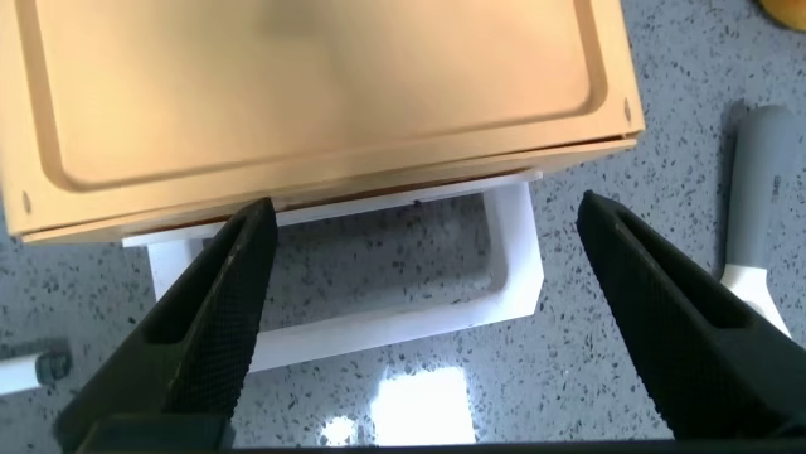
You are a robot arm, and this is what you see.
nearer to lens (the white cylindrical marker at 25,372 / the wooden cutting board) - the wooden cutting board
